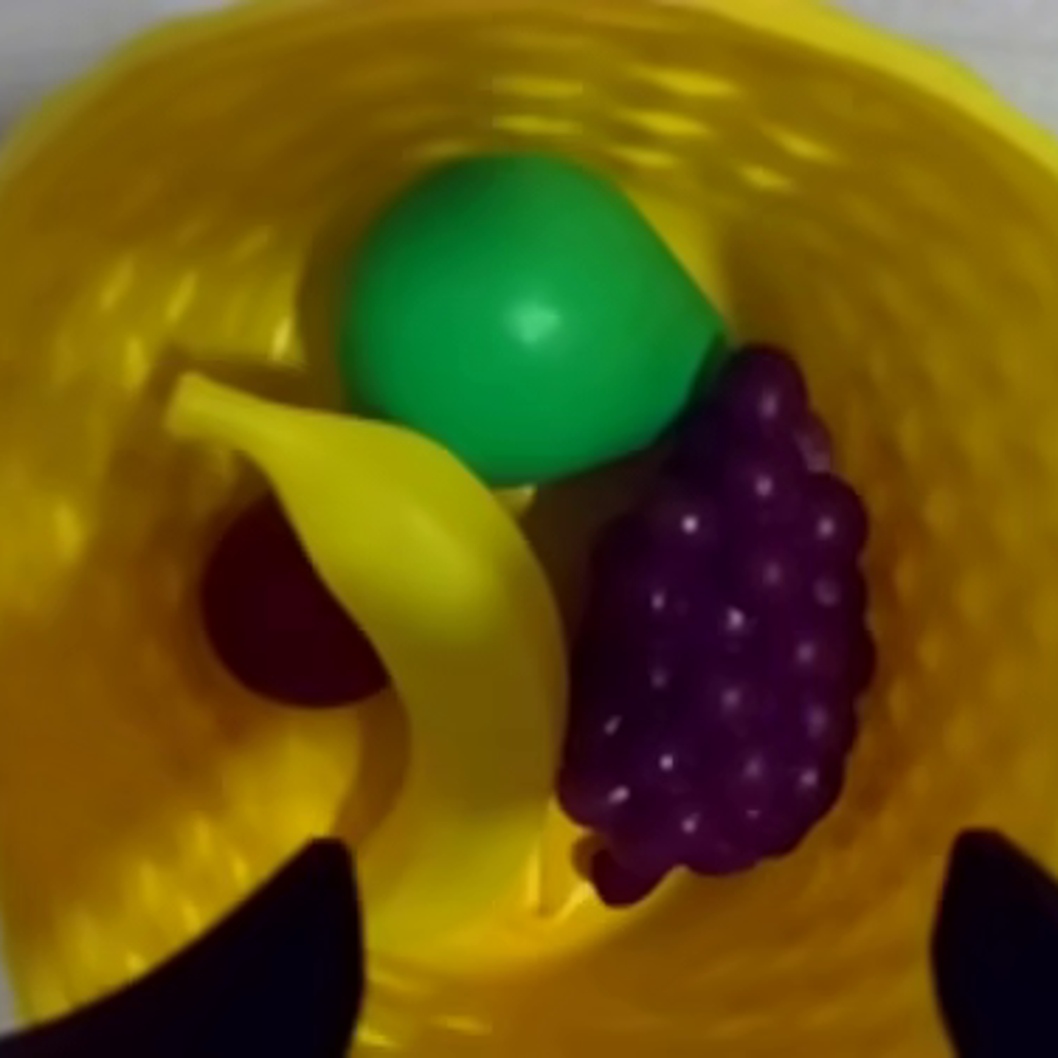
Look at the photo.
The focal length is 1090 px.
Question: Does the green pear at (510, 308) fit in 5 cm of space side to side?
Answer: no

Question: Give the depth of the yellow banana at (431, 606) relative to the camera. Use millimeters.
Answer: 200 mm

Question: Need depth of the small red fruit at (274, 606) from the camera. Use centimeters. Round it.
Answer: 22 cm

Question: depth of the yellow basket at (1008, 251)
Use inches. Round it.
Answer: 7 in

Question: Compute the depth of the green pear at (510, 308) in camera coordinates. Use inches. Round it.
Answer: 8 in

